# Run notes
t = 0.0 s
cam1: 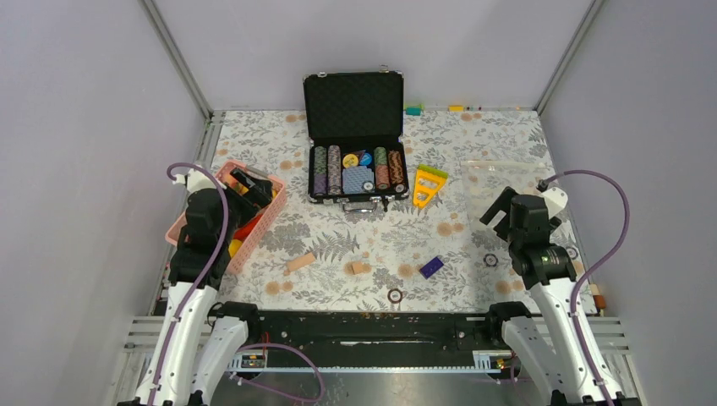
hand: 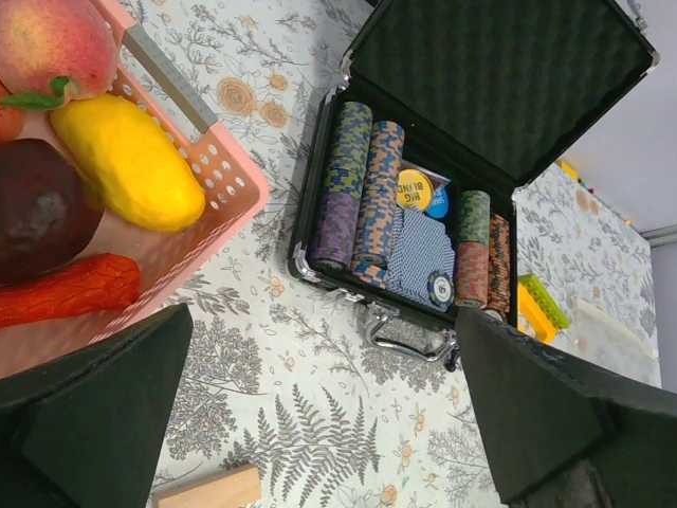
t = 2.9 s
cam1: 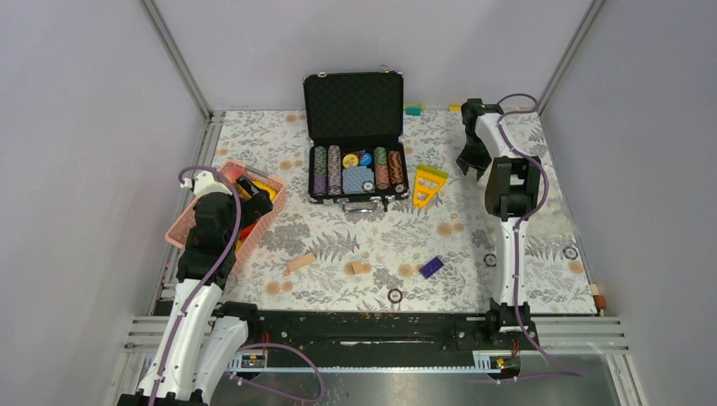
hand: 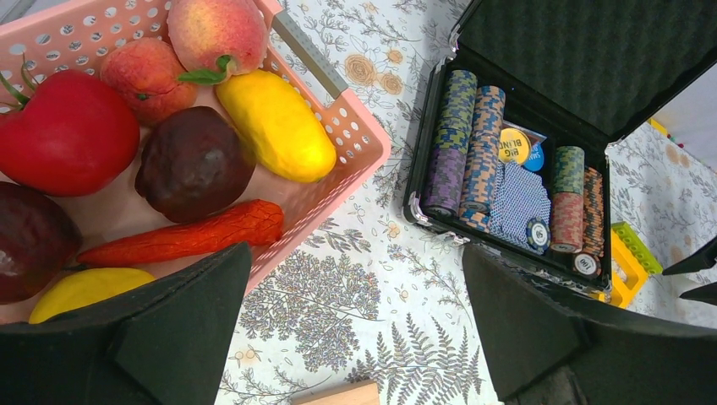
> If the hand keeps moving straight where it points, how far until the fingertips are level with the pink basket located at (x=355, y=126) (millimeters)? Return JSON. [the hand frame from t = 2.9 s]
{"estimate_mm": 168}
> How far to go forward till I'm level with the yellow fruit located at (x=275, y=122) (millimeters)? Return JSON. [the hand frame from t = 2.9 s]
{"estimate_mm": 159}
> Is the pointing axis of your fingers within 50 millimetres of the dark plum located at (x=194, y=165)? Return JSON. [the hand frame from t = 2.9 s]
{"estimate": false}
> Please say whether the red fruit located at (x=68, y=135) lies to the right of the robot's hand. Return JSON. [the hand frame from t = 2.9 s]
{"estimate": false}
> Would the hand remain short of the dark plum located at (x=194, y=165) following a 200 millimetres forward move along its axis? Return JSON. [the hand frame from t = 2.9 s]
{"estimate": false}
